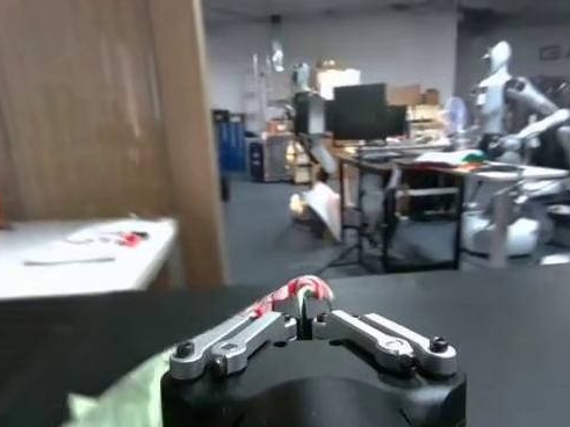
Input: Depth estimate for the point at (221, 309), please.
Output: ~0.566 m
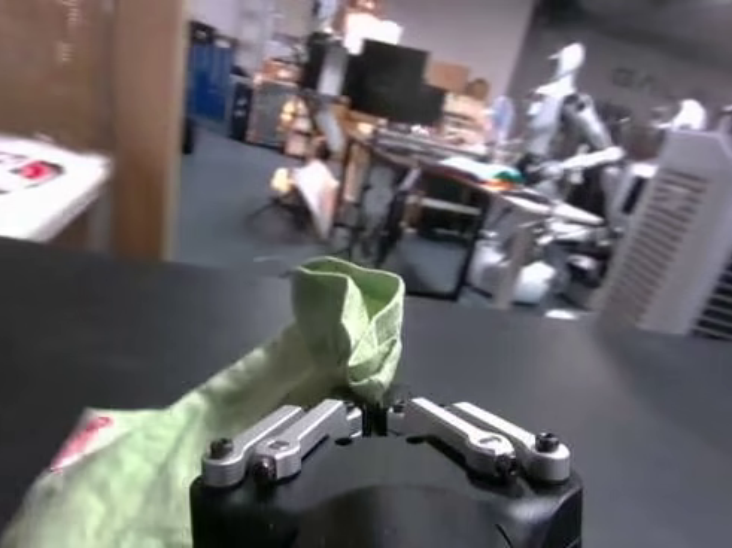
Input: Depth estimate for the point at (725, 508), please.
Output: ~0.436 m
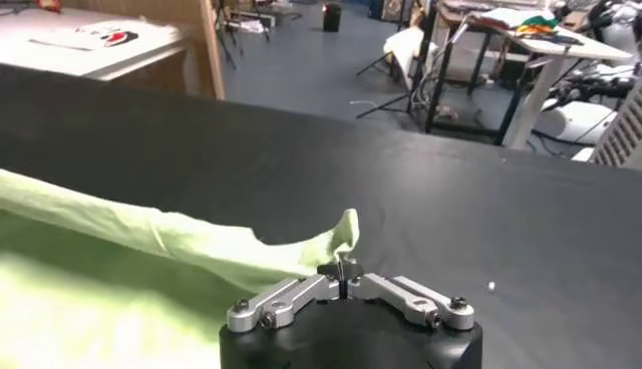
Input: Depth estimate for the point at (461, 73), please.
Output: ~3.283 m
